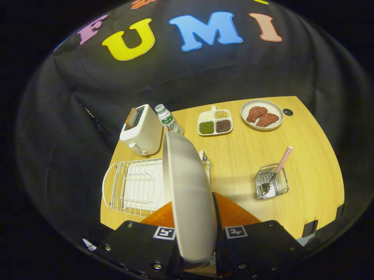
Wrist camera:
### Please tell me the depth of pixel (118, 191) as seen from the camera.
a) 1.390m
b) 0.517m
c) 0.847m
b

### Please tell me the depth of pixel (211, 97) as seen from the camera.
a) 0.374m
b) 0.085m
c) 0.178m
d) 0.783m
d

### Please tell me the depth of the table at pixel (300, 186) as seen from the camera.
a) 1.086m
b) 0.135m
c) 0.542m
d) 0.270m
d

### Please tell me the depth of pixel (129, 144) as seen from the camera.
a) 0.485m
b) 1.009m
a

